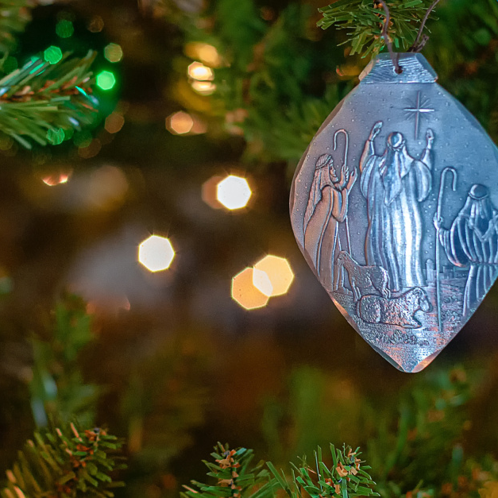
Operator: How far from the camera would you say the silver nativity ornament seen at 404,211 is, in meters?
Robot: approx. 0.210 m
